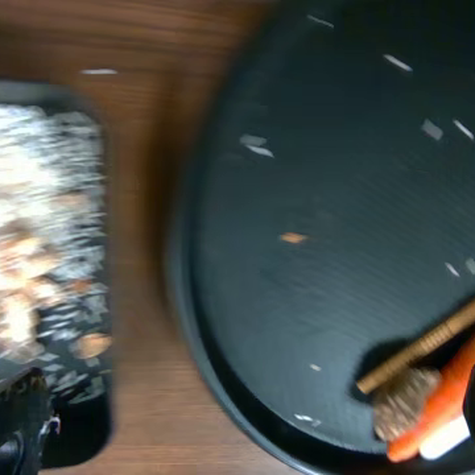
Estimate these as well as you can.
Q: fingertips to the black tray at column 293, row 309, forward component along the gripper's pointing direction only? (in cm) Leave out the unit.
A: 14.9
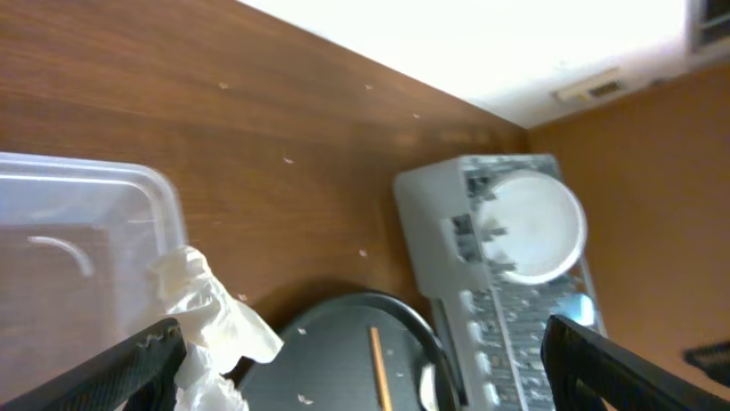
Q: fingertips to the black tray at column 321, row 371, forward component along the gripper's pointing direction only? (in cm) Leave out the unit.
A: 17.9
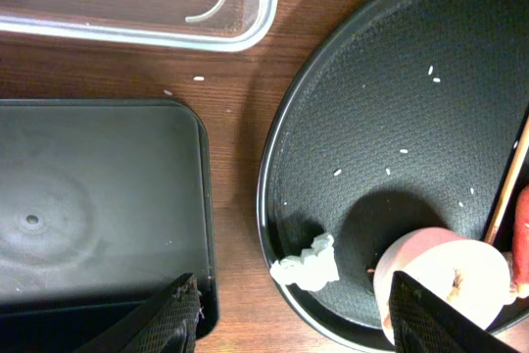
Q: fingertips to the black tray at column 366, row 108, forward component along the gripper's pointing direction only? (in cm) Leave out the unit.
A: 17.6
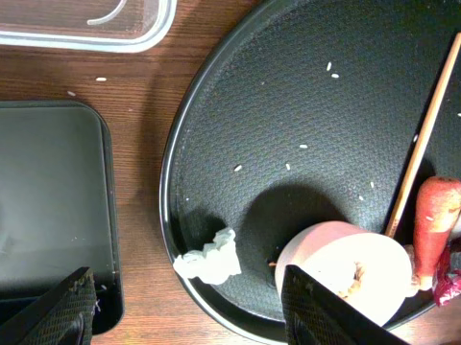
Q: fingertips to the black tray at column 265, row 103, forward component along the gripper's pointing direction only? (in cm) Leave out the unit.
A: 17.5
